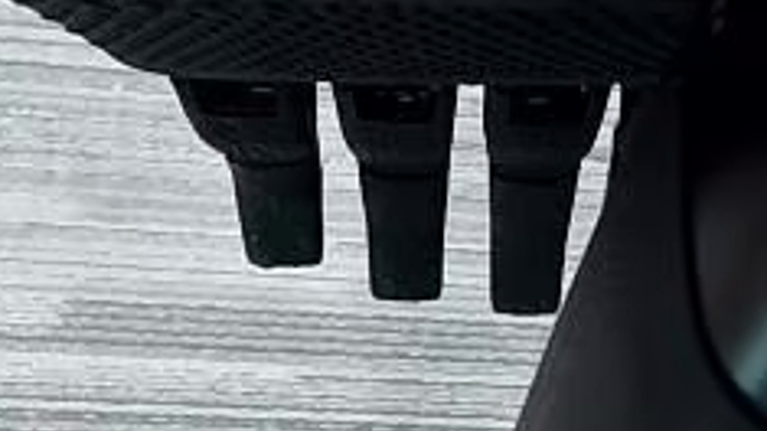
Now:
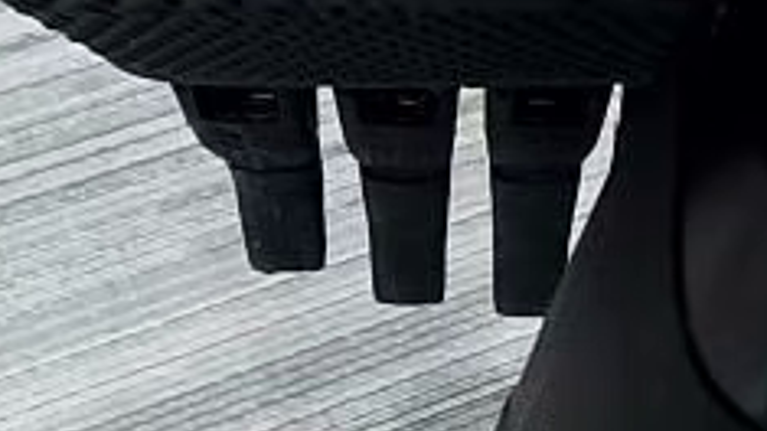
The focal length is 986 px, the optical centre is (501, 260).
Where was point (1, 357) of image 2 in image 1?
[178, 212]
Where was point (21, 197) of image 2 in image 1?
hidden
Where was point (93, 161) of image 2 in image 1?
hidden
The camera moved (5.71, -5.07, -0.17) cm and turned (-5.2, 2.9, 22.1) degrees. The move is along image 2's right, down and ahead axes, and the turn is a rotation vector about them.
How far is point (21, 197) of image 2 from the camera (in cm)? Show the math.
Same point in image 1: hidden, so can't triangulate
Estimated depth ≈ 53.3 cm
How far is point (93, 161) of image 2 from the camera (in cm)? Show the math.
Same point in image 1: hidden, so can't triangulate
Estimated depth ≈ 54.2 cm
